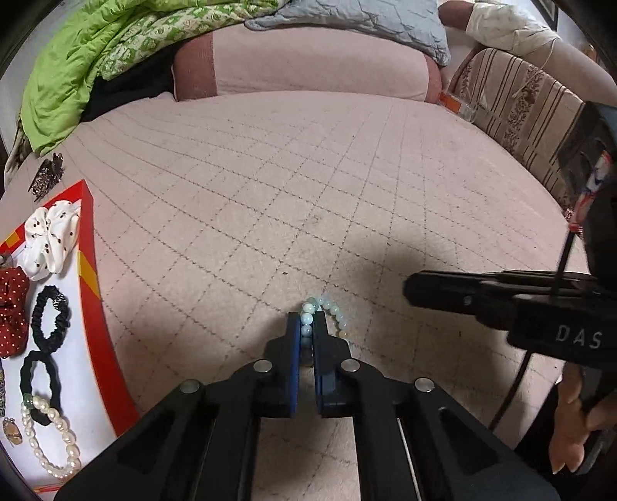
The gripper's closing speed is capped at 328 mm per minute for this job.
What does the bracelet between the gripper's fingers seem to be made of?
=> It seems to be made of small round beads strung together.
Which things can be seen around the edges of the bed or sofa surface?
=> There is a tray or box of hair ties and beaded accessories, some bedding, cushions, and a black device held by a hand.
How far is it from the spot at <169, 88> over to the spot at <150, 177>? Report lengths in mm.
=> 426 millimetres
Give an estimate of the distance between the pink quilted bed at <308, 185> and the spot at <288, 327>. Report lengths in mm.
=> 155 millimetres
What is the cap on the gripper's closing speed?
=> The closing speed is capped at 328 mm per minute.
Figure out whether the pink quilted bed at <308, 185> or the spot at <169, 88> is nearer the camera.
=> the pink quilted bed at <308, 185>
distance camera the spot at <288, 327>
Report lengths in mm.
=> 108 millimetres
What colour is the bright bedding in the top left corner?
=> Lime green
